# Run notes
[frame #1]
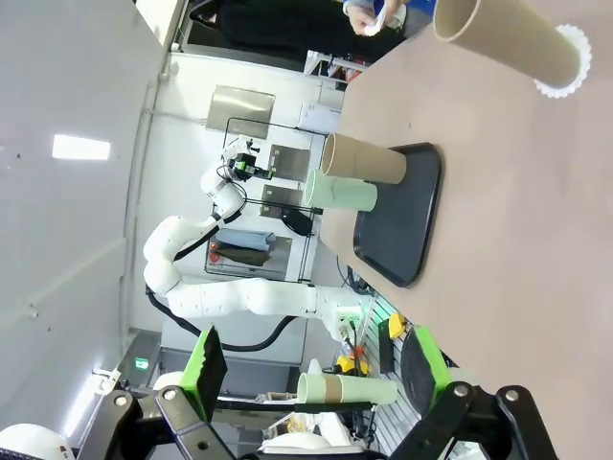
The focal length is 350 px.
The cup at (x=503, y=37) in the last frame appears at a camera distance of twenty-five centimetres.
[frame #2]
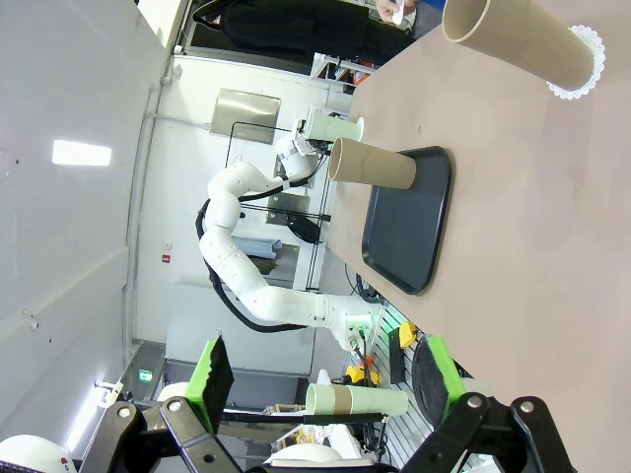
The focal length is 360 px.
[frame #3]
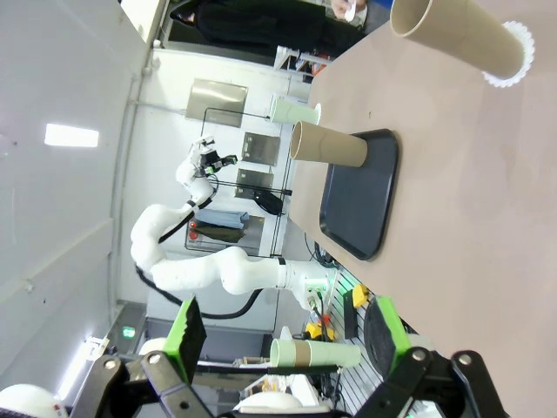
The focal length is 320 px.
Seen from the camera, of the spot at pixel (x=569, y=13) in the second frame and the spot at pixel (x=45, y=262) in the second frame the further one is the spot at pixel (x=45, y=262) in the second frame.
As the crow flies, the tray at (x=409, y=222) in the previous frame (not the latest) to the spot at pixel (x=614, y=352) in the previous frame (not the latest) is forty-seven centimetres.
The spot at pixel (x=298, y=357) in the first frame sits four hundred eighty-one centimetres from the camera.
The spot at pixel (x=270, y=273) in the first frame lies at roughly four hundred fifty-five centimetres from the camera.
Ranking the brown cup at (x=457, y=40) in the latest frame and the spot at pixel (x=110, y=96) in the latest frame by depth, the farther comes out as the spot at pixel (x=110, y=96) in the latest frame.
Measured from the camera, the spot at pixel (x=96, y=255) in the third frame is three hundred forty centimetres away.
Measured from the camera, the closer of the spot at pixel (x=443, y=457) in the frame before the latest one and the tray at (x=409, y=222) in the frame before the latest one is the spot at pixel (x=443, y=457) in the frame before the latest one.
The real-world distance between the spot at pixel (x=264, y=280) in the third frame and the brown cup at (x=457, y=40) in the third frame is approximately ninety-five centimetres.
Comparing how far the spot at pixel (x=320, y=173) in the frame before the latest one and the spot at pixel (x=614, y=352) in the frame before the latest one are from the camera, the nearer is the spot at pixel (x=614, y=352) in the frame before the latest one.
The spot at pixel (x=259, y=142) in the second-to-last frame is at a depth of four hundred twenty-four centimetres.
